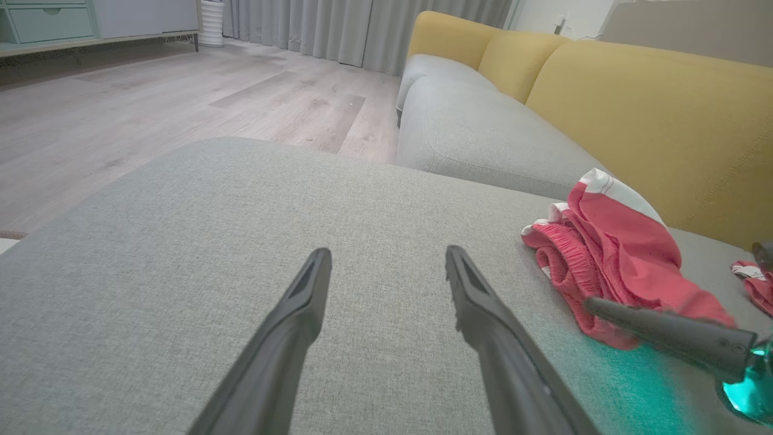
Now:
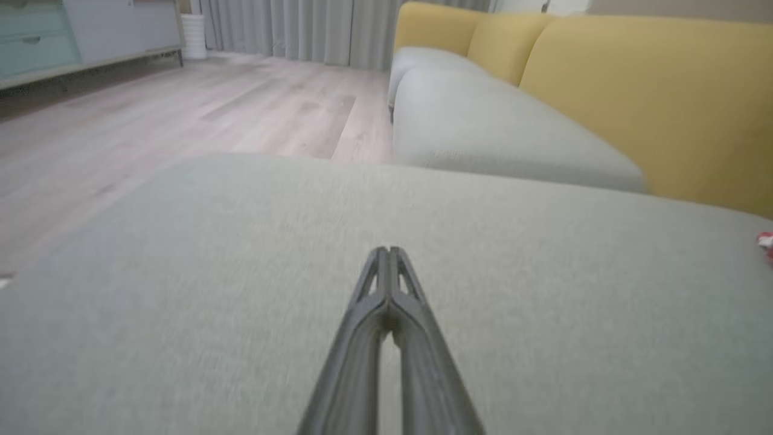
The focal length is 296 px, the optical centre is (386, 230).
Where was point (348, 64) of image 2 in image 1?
[361, 65]
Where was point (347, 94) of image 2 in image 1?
[357, 95]
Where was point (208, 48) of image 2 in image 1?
[224, 36]
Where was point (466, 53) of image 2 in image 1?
[477, 66]
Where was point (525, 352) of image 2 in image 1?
hidden
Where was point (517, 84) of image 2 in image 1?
[523, 101]
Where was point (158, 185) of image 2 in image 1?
[174, 161]
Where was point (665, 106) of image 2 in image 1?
[661, 135]
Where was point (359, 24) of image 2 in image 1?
[376, 27]
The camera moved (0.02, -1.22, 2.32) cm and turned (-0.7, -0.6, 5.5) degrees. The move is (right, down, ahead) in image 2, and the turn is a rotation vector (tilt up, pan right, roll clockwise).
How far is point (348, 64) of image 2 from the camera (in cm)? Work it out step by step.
In image 1: (361, 65)
Lens distortion: small
Without the rotation = (361, 65) rotated by (0.7, 0.6, -5.5) degrees = (348, 63)
Parallax in y = 63 - 64 = -1 px, too small to triangulate
Estimated depth ~ 343.5 cm
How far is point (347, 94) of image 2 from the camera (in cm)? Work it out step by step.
In image 1: (357, 95)
Lens distortion: small
Without the rotation = (357, 95) rotated by (0.7, 0.6, -5.5) degrees = (347, 94)
Parallax in x = 347 - 347 = 0 px, too small to triangulate
Estimated depth ~ 230.0 cm
